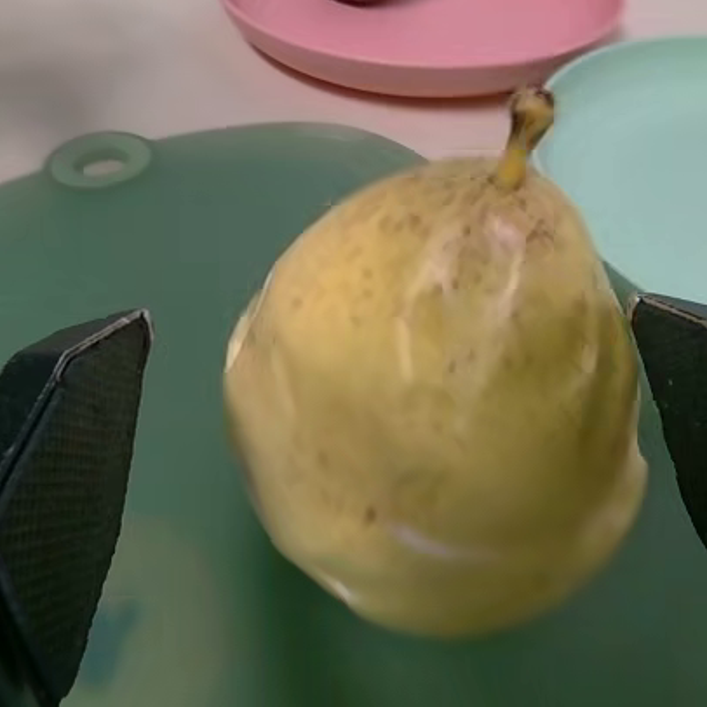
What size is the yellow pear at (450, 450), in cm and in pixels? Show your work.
Real size ≈ 6.7 cm
Endpoints: (365, 186), (507, 625)
Size in the image = sqrt((507 - 365)^2 + (625 - 186)^2) = 461 px
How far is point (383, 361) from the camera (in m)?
0.092
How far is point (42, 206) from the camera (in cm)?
22.6
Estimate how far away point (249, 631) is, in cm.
12.7
